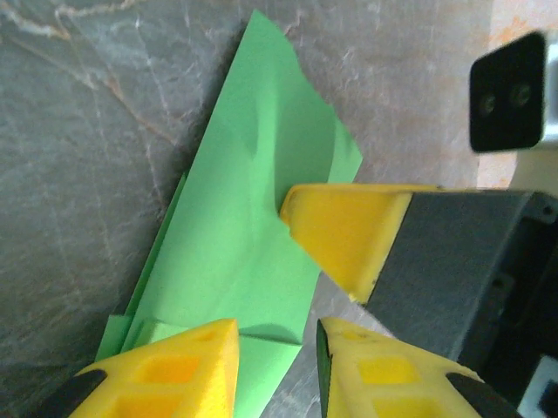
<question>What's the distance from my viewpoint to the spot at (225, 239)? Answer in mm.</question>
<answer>110 mm.</answer>
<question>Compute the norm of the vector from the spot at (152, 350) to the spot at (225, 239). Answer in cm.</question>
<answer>4.3 cm.</answer>
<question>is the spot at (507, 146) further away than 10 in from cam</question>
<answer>No.</answer>
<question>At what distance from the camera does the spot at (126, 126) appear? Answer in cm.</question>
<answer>8.5 cm.</answer>
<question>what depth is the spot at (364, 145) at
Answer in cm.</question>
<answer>19.8 cm.</answer>
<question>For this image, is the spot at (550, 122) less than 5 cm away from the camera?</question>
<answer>No.</answer>
